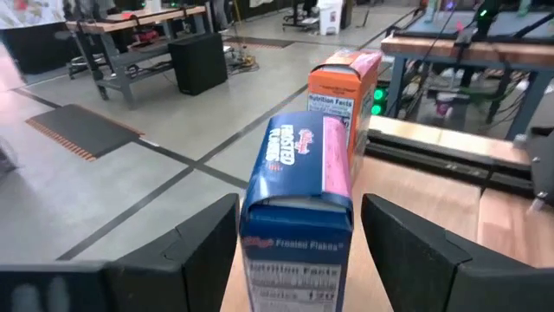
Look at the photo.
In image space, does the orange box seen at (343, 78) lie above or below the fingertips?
Above.
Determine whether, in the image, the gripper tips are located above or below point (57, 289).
Above.
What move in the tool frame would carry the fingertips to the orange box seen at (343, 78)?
0.035 m to the right, 0.041 m up, 0.110 m forward.
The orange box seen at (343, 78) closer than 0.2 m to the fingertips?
Yes.
